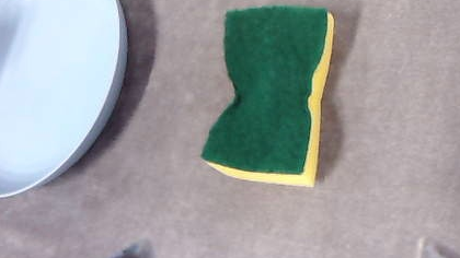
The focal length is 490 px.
In the picture, is the whole plate at pixel <42, 27> further left or further right than the sponge?
left
As seen in the frame, should the sponge be carried up or down to reach the whole plate at pixel <42, 27>?
up
With a forward move of 16 cm, do the fingertips end up short of where they'd be level with the whole plate at pixel <42, 27>?
Yes.
